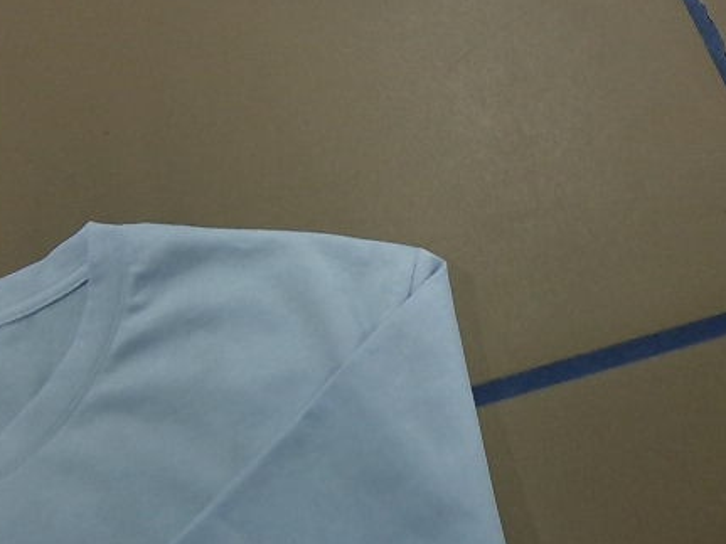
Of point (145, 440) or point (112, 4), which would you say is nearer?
point (145, 440)

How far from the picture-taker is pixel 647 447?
33.1 centimetres

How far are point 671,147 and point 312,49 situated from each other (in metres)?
0.199

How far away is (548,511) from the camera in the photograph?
0.328m

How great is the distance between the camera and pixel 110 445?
1.186ft

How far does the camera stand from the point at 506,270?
368mm

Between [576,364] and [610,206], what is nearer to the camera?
[576,364]

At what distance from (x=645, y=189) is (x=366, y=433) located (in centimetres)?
17.9

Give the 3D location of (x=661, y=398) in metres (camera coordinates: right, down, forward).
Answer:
(0.132, 0.056, 0.337)

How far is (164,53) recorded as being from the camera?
1.441 ft

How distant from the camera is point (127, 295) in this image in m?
0.388

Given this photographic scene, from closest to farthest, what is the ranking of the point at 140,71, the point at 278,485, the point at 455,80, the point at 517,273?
1. the point at 278,485
2. the point at 517,273
3. the point at 455,80
4. the point at 140,71

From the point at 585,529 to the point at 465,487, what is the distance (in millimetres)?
52

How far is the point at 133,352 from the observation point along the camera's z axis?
0.377m

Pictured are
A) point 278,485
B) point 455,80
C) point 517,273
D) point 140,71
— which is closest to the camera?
point 278,485

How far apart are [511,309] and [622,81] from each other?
0.460 ft

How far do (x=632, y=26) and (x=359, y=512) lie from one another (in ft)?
0.942

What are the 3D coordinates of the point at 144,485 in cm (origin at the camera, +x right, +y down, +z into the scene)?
(-9.4, 9.2, 35.2)

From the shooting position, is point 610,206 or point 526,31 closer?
point 610,206

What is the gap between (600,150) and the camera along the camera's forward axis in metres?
0.384

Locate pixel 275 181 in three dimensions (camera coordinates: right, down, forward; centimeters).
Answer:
(-4.4, -4.7, 40.1)

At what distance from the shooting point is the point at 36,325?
0.389 m

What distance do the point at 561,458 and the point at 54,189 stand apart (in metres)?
0.286
